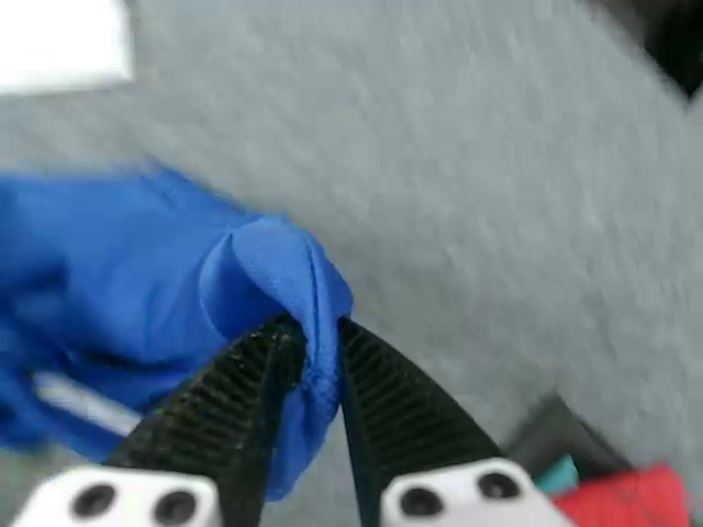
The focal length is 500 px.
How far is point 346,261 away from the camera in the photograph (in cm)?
28.3

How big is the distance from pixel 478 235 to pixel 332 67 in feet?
0.42

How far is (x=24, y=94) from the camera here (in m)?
0.26

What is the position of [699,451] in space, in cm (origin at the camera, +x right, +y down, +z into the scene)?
(23.1, 12.7, 32.4)

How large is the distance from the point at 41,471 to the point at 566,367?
0.980 feet

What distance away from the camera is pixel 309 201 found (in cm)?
28.0

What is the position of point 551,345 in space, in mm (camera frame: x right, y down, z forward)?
(125, 54, 305)

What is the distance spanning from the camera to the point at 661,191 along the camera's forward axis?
1.043ft

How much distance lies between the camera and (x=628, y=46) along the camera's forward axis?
1.028 feet

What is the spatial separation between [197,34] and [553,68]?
0.21 metres

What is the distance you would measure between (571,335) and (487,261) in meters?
0.07

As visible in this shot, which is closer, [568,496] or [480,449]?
[480,449]

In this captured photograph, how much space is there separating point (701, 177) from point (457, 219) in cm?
16.9

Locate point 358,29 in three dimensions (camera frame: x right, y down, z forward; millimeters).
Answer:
(7, -130, 286)

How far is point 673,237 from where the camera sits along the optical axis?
0.32 metres

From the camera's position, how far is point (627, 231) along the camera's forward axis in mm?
314

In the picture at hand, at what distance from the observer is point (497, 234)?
29.9 cm

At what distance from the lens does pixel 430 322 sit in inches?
11.47

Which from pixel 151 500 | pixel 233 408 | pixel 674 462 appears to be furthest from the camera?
pixel 674 462

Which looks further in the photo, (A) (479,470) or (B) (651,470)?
(B) (651,470)

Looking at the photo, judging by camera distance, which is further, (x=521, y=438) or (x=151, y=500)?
(x=521, y=438)

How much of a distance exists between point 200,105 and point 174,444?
0.22 meters

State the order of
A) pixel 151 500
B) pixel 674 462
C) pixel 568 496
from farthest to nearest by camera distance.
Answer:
1. pixel 674 462
2. pixel 568 496
3. pixel 151 500
